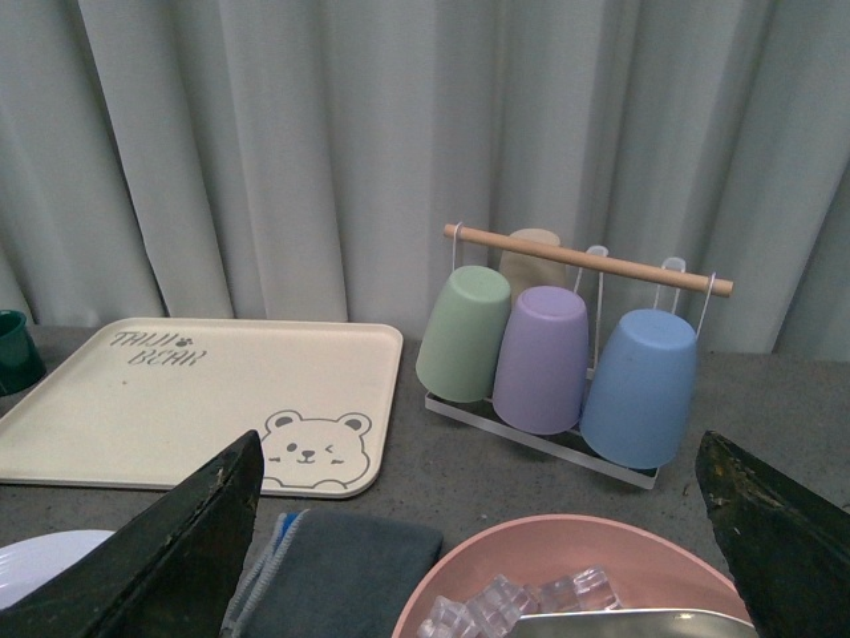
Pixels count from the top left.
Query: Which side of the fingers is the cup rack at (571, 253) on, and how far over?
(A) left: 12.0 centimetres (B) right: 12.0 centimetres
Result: B
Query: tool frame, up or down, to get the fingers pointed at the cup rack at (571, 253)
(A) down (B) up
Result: A
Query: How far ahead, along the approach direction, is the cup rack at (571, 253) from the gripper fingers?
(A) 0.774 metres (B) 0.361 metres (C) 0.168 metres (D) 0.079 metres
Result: B
